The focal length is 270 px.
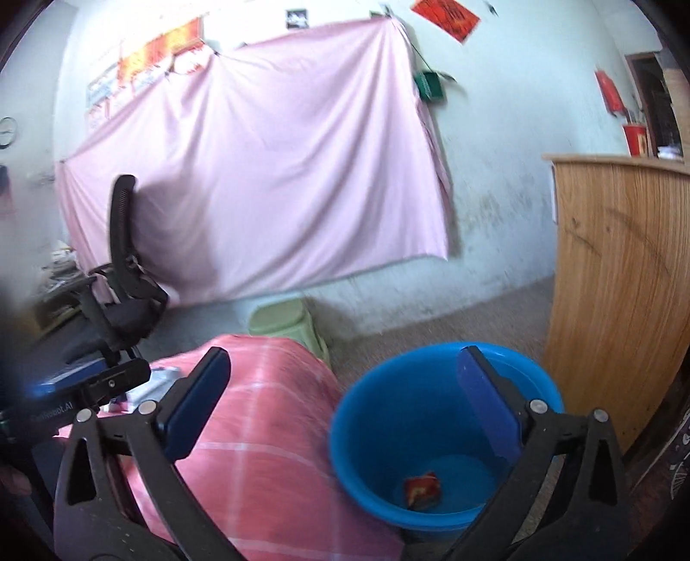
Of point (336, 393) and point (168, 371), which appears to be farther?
point (336, 393)

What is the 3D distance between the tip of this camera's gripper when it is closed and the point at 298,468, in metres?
0.155

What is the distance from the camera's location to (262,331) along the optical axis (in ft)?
2.961

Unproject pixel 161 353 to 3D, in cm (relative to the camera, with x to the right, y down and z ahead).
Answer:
(-100.2, 43.9, 119.5)

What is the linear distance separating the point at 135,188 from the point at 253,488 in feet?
4.163

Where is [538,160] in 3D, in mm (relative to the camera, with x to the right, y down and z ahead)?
(1059, -610, 1023)

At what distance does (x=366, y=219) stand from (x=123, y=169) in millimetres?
1163

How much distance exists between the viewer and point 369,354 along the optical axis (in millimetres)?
1111

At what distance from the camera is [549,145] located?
995 mm

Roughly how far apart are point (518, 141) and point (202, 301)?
1725 mm

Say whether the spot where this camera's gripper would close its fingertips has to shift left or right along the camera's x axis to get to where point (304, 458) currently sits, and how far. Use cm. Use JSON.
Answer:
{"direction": "left", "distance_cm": 3.5}

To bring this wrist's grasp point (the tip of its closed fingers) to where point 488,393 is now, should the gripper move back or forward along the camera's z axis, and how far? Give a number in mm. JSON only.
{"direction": "back", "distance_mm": 53}

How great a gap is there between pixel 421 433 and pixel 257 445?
0.303 m

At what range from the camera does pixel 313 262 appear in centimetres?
106.1

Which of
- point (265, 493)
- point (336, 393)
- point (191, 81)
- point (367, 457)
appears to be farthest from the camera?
point (191, 81)

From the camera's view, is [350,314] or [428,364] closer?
[428,364]

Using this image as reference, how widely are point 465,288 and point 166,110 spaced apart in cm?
164.5

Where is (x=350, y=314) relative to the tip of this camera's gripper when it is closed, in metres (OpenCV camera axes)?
(0.047, 0.143, 1.069)

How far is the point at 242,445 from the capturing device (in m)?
0.195

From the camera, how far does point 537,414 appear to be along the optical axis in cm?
5.5

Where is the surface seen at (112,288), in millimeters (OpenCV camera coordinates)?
(-1128, 65, 947)

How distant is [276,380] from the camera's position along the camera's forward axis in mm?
300

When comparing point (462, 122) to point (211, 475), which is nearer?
point (211, 475)

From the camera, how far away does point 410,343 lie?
1108 millimetres

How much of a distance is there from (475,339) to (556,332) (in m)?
0.546

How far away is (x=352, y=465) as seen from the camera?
223mm

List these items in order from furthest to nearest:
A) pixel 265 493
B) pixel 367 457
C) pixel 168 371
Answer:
pixel 367 457
pixel 168 371
pixel 265 493
